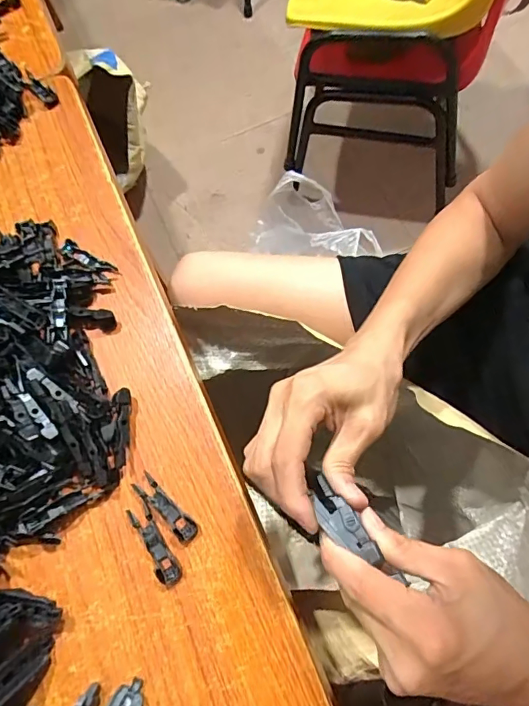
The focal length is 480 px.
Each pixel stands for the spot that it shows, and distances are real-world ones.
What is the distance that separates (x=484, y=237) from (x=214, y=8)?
1559mm

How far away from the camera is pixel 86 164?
1.486 feet

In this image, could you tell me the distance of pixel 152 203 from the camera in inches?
48.11

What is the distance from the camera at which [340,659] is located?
367 mm

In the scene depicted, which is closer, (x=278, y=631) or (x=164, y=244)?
(x=278, y=631)

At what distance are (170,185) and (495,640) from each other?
121.5cm

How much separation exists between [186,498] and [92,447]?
0.241 ft

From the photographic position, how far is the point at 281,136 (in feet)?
4.192

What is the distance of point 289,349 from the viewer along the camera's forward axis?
0.493 meters

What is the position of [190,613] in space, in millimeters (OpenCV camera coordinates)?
(-46, 165, 302)

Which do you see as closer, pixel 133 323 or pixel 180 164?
pixel 133 323

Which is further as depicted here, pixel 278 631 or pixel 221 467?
pixel 221 467

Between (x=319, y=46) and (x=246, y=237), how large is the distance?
1.420 ft

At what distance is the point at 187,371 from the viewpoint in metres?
0.365

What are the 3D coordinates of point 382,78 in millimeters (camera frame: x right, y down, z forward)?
(212, -487, 857)

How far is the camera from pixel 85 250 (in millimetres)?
411

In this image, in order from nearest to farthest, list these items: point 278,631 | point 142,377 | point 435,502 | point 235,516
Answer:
1. point 278,631
2. point 235,516
3. point 142,377
4. point 435,502

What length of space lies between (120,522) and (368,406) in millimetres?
188

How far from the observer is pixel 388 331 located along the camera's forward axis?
0.304 metres

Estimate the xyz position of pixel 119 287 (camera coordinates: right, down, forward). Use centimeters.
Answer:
(-11.7, -5.2, 40.0)

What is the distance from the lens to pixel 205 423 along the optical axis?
348mm

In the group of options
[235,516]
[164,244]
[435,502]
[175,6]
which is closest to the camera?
[235,516]

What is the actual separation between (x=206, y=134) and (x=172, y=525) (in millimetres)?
1205
